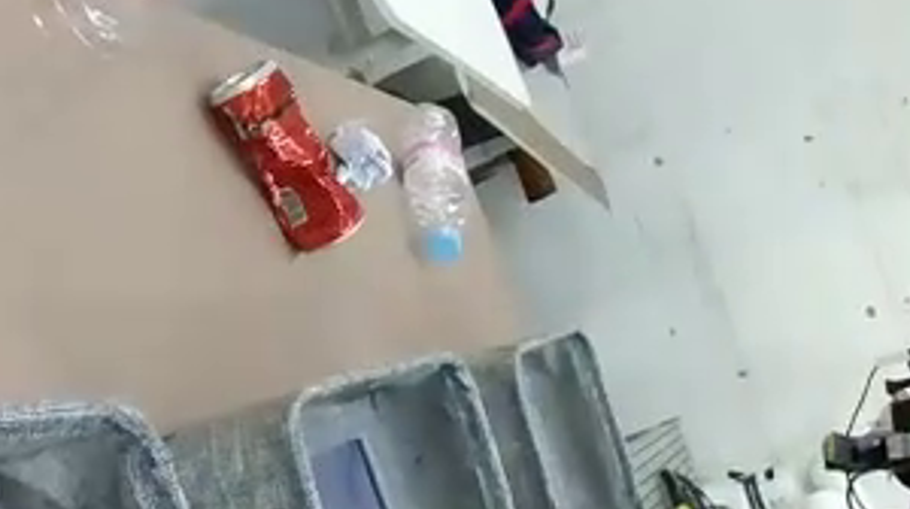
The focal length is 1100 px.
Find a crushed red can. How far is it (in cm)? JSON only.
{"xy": [262, 113], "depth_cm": 68.0}
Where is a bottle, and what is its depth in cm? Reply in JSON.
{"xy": [435, 183], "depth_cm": 96.1}
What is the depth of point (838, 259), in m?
3.380
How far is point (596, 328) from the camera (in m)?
3.765
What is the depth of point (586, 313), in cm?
377.7
